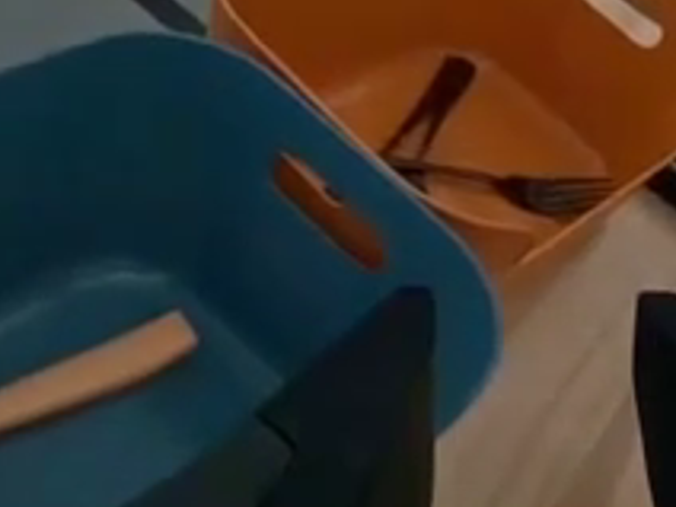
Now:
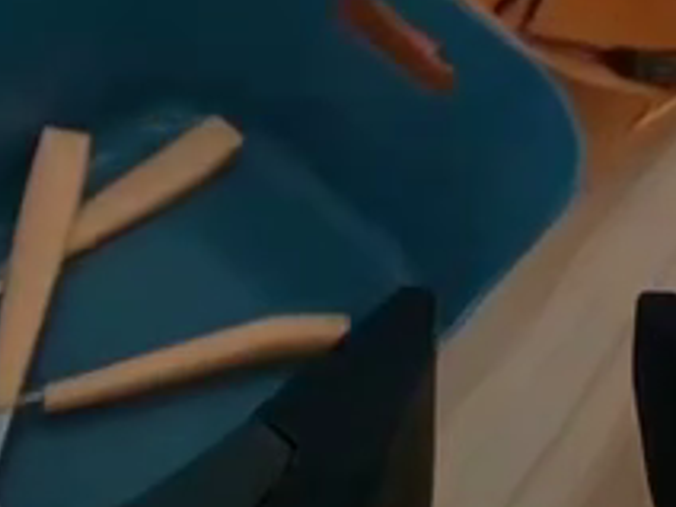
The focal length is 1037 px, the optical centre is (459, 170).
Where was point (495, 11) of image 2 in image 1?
[397, 147]
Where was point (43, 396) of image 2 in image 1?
out of view
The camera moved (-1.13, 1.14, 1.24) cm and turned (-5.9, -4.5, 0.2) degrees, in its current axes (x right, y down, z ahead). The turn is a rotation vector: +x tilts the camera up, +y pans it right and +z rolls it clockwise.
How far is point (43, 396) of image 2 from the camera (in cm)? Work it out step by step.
In image 1: out of view, so can't triangulate
Depth by eye ≈ 34.2 cm
